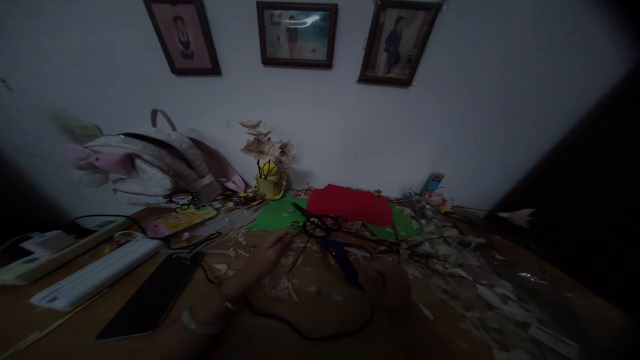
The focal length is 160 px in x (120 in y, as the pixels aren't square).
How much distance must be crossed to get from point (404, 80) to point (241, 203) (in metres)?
0.731

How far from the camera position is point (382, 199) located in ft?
1.951

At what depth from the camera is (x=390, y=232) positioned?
0.465 metres

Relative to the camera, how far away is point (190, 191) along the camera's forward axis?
472mm

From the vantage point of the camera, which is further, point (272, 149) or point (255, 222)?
point (255, 222)

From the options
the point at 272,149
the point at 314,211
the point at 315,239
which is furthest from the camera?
the point at 314,211

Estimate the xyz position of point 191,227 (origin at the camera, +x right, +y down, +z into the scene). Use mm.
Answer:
(-355, 182, 434)

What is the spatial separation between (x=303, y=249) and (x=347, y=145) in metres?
0.502

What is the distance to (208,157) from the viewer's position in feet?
1.971

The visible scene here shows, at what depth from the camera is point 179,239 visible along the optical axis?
15.48 inches

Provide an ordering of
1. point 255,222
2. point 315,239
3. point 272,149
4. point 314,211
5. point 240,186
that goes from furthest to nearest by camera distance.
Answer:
point 240,186 → point 314,211 → point 255,222 → point 315,239 → point 272,149

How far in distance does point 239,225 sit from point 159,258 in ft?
0.561

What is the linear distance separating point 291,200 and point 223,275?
0.336 m

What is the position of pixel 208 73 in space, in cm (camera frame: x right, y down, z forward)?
(-34.1, -42.8, 47.7)

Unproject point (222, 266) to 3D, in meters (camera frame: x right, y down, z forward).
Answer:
(-0.209, 0.252, 0.335)

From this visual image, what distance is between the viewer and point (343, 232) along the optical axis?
18.24 inches

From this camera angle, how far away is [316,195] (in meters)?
0.584

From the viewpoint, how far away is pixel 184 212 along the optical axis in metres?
0.472

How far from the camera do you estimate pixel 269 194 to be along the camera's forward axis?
1.913 feet

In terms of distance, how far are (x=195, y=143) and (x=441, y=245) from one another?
35.62 inches

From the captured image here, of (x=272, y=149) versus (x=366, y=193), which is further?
(x=366, y=193)

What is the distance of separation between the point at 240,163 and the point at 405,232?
679mm

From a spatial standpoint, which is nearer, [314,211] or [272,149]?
[272,149]
